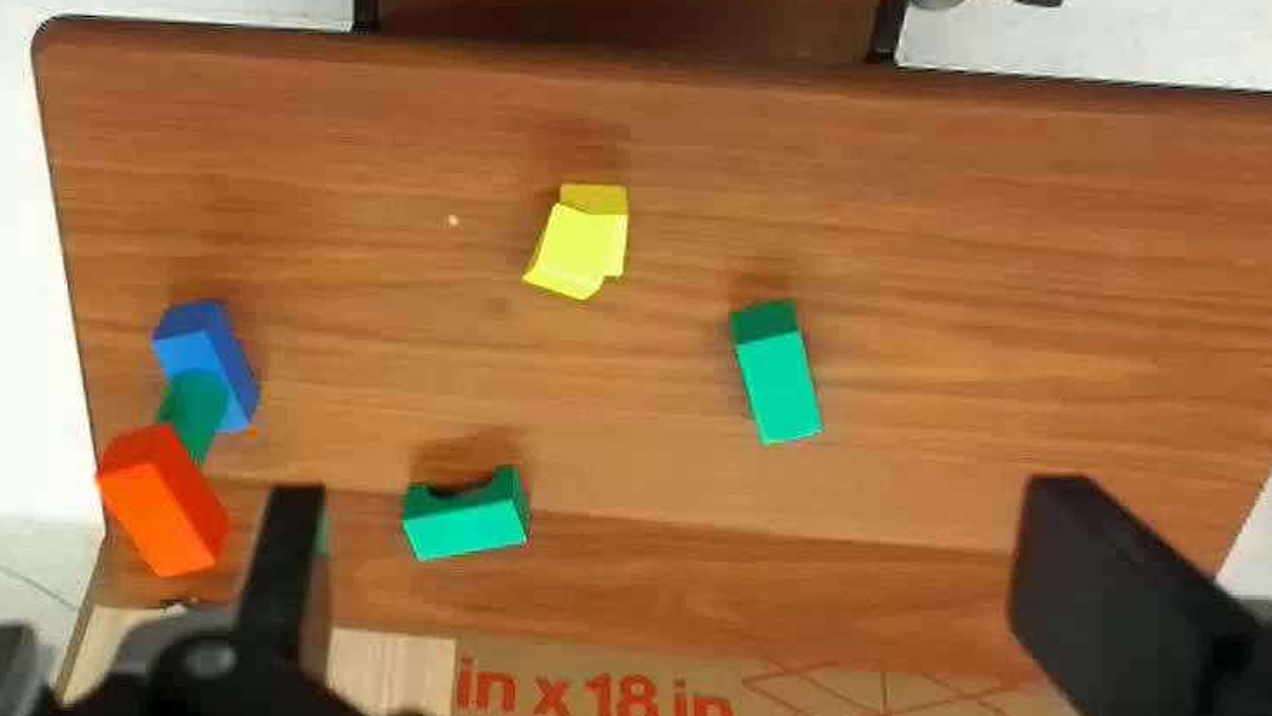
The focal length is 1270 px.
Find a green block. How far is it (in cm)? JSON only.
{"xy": [768, 335], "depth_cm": 58.1}
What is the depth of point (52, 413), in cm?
160.7
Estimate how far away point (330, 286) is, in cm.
60.7
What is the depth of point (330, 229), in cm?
59.0
